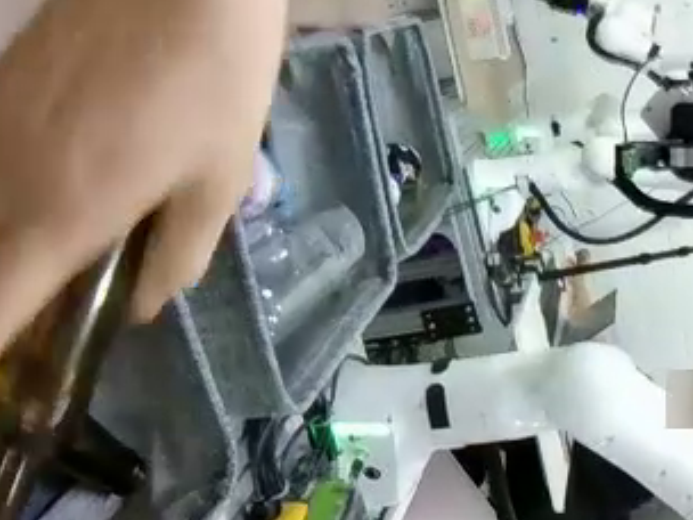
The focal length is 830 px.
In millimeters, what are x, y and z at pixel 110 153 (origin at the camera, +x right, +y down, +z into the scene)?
(-66, -29, 225)

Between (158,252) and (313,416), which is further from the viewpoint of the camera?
(313,416)

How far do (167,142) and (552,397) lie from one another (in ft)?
2.570

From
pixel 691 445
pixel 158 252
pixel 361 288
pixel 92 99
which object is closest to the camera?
pixel 92 99

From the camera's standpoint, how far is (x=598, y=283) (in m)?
2.648

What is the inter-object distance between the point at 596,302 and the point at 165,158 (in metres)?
2.528

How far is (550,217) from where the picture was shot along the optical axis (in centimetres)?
240.0

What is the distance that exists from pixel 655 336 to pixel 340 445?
2827mm

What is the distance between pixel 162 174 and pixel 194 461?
0.261m

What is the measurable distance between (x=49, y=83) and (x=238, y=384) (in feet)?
0.969

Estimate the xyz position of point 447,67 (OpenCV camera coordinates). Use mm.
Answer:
(228, -444, 1859)

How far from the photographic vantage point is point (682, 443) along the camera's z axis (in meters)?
0.869

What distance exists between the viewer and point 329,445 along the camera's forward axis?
98.9 centimetres

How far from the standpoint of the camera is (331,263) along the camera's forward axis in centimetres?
63.5

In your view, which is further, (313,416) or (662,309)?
(662,309)

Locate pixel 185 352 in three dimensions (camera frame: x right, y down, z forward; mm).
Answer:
(-86, 49, 434)

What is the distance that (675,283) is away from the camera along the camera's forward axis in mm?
3419

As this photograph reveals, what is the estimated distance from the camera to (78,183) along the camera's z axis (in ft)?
0.736

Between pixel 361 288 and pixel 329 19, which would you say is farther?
pixel 329 19

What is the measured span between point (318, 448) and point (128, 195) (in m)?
0.790

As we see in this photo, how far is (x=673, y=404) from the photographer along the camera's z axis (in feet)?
2.910

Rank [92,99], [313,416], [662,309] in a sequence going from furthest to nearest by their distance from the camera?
[662,309], [313,416], [92,99]

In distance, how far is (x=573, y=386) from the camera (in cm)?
91.0
